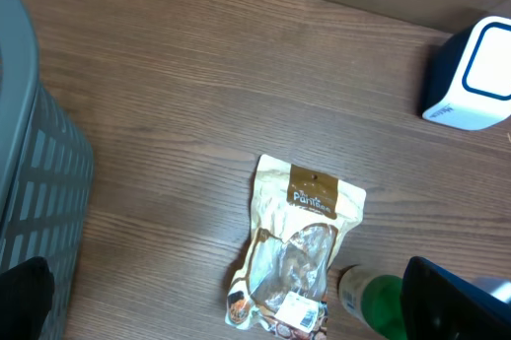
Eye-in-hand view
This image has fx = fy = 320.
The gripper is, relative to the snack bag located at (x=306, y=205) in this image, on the left.
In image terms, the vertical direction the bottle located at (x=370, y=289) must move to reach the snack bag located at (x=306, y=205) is up.
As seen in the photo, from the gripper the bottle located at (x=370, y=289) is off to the right.
